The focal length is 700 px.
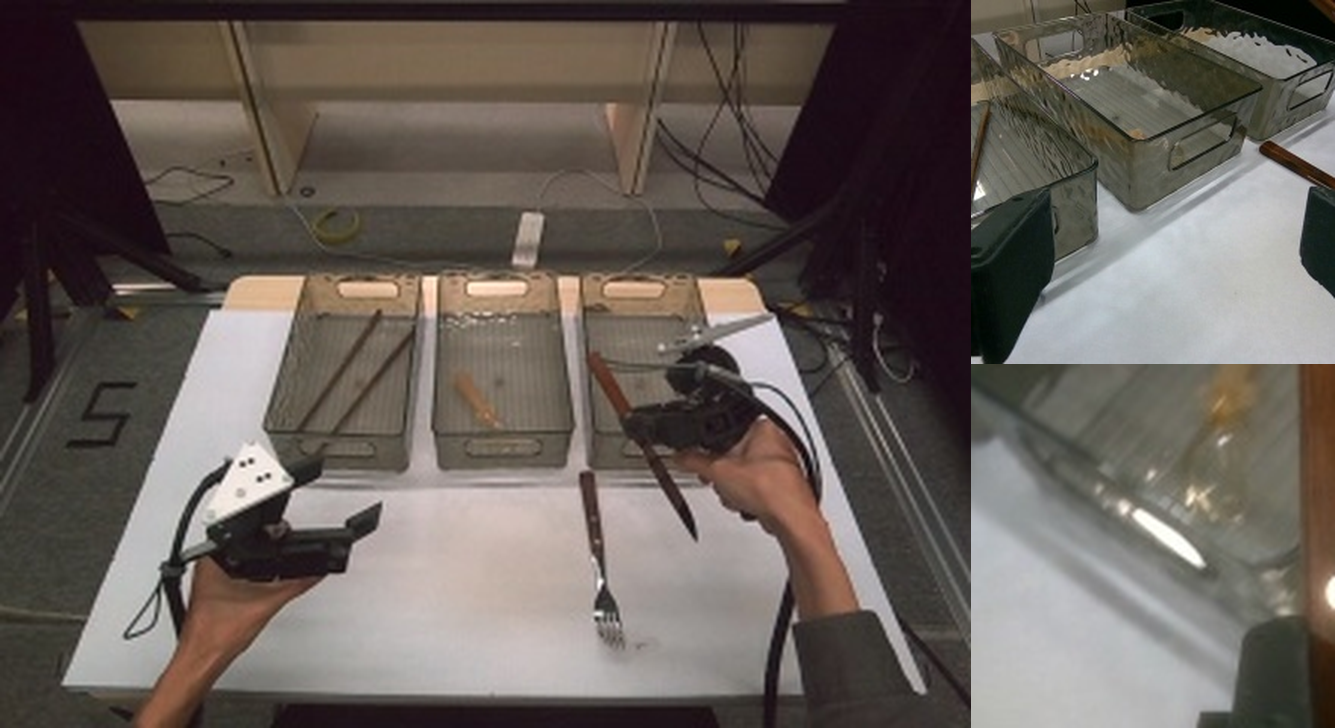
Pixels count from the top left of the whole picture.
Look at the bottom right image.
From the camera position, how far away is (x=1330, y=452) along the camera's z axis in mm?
81

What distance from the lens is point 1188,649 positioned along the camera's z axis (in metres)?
0.26

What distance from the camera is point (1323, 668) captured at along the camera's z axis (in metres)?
0.08

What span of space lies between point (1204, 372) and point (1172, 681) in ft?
0.47

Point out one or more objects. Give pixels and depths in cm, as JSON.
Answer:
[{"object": "pale-handled utensil", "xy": [1230, 368], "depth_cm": 31.3}]

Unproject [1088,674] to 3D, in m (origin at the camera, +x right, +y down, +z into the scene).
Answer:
(-0.023, 0.048, 0.266)

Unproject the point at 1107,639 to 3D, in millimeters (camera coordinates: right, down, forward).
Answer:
(-16, 36, 271)

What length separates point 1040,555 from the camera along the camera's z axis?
0.983 feet

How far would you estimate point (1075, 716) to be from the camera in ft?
0.85

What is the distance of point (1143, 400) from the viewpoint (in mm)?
322

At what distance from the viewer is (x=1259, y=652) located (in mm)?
85

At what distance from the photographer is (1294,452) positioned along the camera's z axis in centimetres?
28.3

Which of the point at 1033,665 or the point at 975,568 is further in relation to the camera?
the point at 975,568

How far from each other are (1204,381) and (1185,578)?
0.334ft

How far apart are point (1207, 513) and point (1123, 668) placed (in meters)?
0.07

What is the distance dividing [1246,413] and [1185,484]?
41 mm
